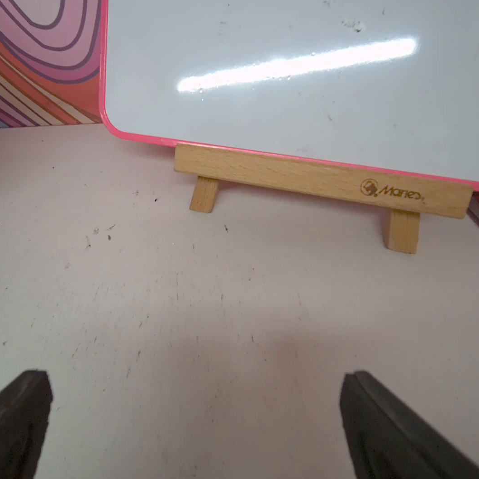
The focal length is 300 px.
Work out how much the end effector should move sideways and vertically to point at the wooden stand at column 322, row 179. Round it.
Right by 0.08 m / up by 0.01 m.
Is the gripper going to be short of the wooden stand at column 322, row 179 even after moving 0.09 m in the direction it points? (yes/no)
Yes.
